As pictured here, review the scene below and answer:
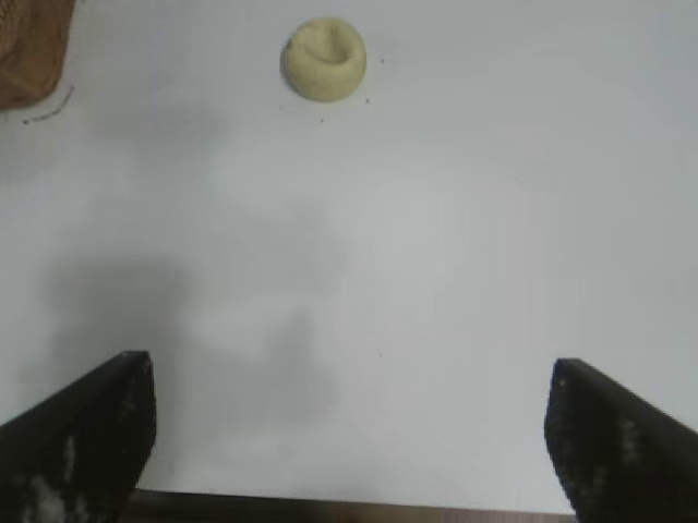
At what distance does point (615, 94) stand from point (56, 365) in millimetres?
409

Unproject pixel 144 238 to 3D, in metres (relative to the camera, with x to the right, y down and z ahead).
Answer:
(-0.139, -0.008, 0.377)

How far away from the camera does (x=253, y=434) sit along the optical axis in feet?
1.104

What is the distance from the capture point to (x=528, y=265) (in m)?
0.357

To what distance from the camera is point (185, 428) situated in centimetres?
33.8

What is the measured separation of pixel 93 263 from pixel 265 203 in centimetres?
12.0

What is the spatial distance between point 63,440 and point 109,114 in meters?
0.370

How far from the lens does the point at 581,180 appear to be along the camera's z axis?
1.217 feet

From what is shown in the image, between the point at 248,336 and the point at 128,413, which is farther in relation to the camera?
the point at 248,336

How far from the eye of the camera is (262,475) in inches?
13.02

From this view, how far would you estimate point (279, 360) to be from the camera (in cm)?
34.7

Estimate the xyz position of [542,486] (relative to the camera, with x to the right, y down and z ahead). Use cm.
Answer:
(10.9, 13.7, 32.5)

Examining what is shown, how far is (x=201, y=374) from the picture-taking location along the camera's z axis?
1.139 feet

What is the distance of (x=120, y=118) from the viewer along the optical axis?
1.332ft

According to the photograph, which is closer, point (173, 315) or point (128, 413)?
point (128, 413)

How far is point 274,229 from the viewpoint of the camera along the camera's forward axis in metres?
0.373

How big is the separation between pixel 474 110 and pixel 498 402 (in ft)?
0.646

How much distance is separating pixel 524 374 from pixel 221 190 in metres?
0.230

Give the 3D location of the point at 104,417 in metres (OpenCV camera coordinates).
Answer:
(-0.043, 0.029, 0.098)

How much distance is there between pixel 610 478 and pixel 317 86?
0.314 metres
